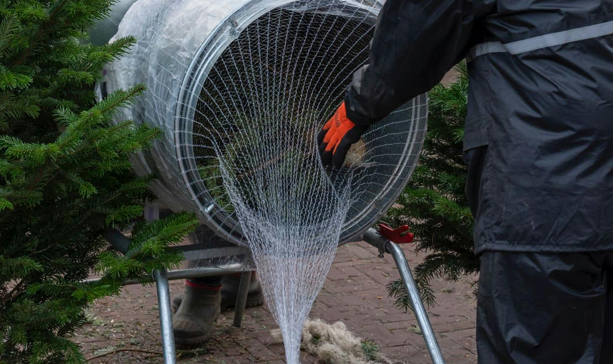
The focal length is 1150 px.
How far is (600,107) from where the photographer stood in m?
2.58

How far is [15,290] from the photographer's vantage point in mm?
3081

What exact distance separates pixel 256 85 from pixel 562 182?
91cm

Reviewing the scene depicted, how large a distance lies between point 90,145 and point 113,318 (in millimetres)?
2352

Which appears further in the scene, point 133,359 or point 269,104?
point 133,359

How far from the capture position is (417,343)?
15.8ft

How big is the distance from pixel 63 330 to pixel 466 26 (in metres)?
1.35

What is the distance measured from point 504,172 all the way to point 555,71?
0.26m

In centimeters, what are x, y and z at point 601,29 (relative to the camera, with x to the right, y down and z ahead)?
(67, -34, 258)

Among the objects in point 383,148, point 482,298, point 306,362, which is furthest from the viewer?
point 306,362

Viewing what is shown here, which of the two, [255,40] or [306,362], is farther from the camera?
[306,362]

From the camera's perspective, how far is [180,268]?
334 centimetres

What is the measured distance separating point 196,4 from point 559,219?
1087 millimetres

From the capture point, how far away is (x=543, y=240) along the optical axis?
2609mm

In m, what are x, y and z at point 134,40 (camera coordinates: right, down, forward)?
(-0.46, -0.37, 3.03)

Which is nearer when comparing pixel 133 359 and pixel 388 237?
pixel 388 237

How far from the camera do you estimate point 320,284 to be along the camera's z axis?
10.3ft

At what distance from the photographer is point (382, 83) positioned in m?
2.73

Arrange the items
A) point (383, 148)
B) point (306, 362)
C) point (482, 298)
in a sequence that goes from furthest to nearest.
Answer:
point (306, 362) → point (383, 148) → point (482, 298)

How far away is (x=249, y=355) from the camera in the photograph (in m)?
4.64

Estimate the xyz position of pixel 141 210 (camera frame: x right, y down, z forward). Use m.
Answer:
(-0.44, 0.08, 3.08)

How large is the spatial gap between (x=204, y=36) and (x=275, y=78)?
0.35 meters

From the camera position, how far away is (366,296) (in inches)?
212
